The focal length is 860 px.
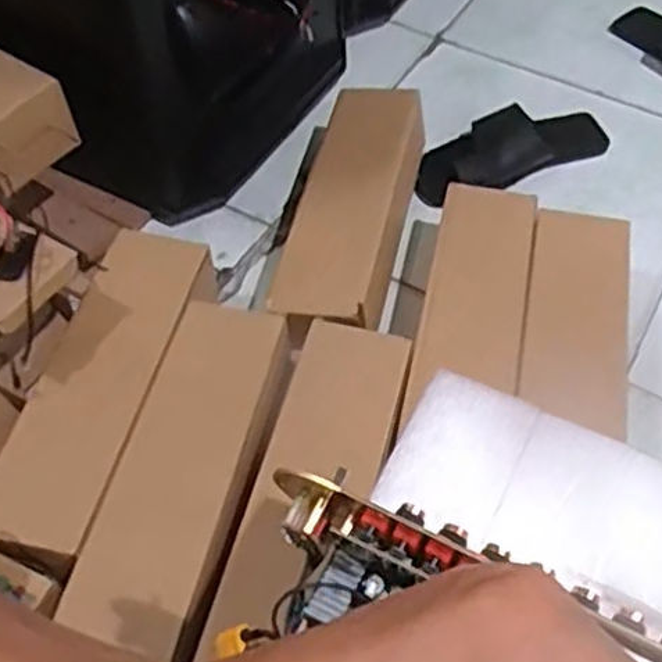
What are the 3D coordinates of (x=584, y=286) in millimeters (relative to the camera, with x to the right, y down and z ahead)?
(233, -41, 773)

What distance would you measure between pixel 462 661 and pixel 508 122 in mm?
883

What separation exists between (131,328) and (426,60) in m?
0.554

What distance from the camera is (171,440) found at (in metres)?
0.705

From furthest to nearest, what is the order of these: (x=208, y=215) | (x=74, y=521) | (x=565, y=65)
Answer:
(x=565, y=65) → (x=208, y=215) → (x=74, y=521)

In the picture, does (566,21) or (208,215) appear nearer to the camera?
(208,215)

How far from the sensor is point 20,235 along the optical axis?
0.708m

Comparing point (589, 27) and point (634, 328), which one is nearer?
point (634, 328)

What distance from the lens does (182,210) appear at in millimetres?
916

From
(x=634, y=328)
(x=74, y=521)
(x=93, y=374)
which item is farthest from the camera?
(x=634, y=328)

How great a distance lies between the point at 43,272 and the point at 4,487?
0.169 meters

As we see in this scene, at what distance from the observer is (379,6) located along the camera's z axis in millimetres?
1110

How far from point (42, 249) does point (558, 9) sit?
80.8 centimetres

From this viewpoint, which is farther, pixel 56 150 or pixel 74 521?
pixel 56 150

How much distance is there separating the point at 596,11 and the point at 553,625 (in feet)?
3.815

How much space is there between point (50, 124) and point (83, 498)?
336mm

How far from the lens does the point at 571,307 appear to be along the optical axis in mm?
760

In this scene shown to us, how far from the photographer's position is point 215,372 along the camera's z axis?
739 mm

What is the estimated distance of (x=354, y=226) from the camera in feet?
2.659

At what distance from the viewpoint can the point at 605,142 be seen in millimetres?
984

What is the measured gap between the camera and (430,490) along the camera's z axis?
0.400 meters

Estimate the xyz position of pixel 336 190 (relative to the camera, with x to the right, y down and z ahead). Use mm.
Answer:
(5, -137, 835)

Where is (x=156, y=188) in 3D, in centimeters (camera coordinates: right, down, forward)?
(-18.0, -14.8, 89.1)
